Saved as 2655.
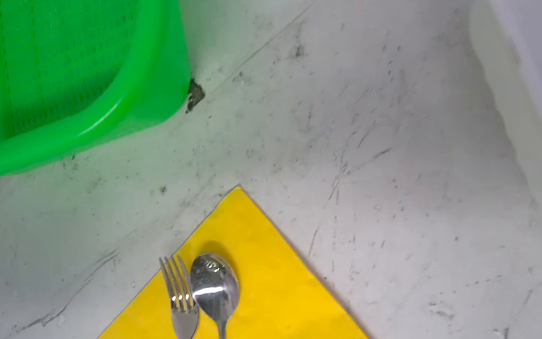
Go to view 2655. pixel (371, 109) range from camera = 23 centimetres
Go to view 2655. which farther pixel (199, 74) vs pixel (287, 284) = pixel (199, 74)
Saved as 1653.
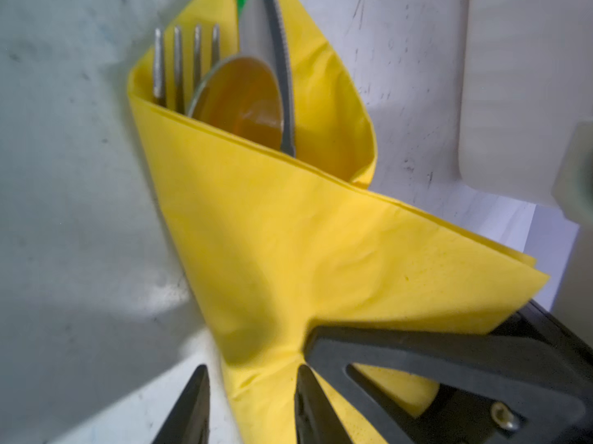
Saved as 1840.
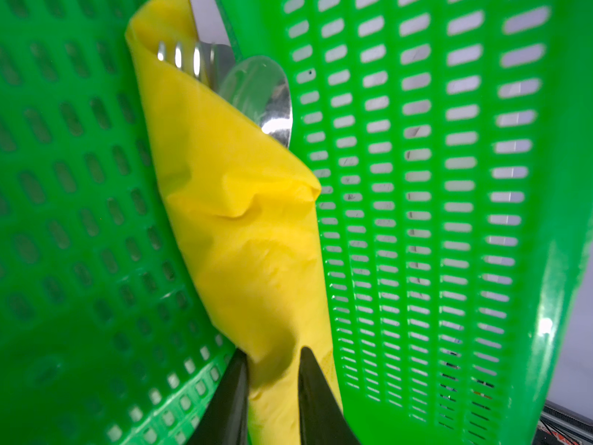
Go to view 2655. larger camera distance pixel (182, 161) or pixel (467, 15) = pixel (182, 161)
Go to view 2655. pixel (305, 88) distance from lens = 24 centimetres
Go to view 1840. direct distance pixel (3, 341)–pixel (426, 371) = 20 centimetres
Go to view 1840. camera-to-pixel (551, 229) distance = 10 centimetres
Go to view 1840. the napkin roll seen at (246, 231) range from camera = 7 centimetres
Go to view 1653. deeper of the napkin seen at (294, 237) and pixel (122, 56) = the napkin seen at (294, 237)
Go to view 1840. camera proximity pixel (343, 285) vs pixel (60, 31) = pixel (60, 31)
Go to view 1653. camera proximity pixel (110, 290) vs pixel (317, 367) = pixel (110, 290)
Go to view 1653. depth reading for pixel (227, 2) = 8 centimetres
